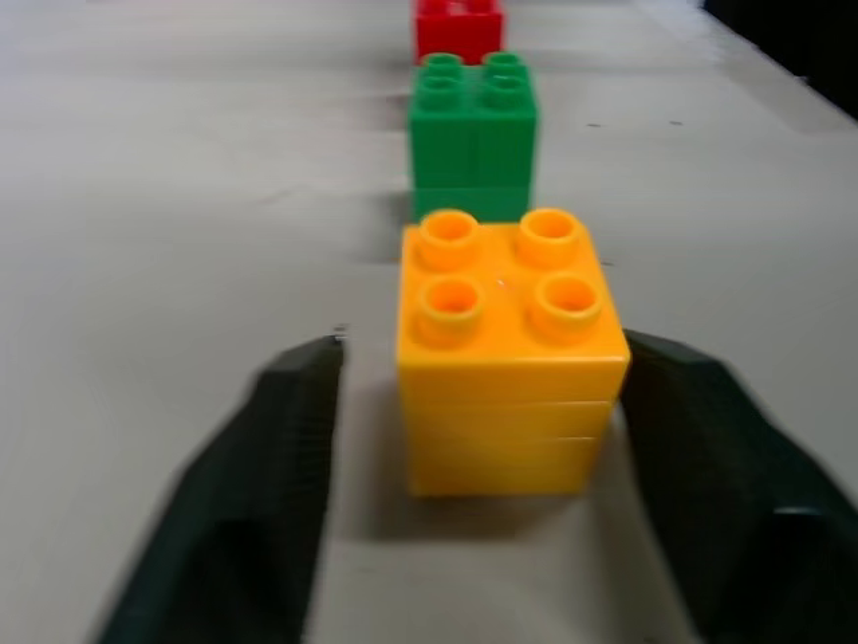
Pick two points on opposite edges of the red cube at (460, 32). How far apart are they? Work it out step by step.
Real span ~ 2.8 cm
Edge pixels: (416, 32), (502, 32)
Apparent span = 502 - 416 = 86 px
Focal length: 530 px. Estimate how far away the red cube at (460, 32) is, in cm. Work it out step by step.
Depth = focal length * real span / apparent span = 530 * 2.8 / 86 = 17.3 cm
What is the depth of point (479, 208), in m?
0.135
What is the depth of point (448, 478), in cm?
9.1
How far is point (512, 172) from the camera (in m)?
0.129
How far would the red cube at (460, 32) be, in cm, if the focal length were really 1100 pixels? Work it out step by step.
Depth = focal length * real span / apparent span = 1100 * 2.8 / 86 = 35.8 cm
